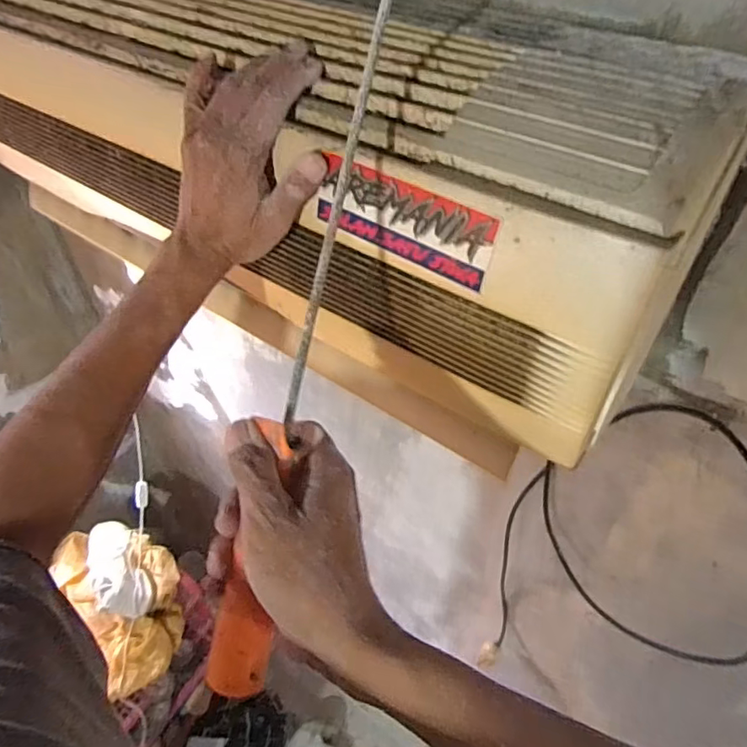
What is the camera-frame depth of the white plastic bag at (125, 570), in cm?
134.8
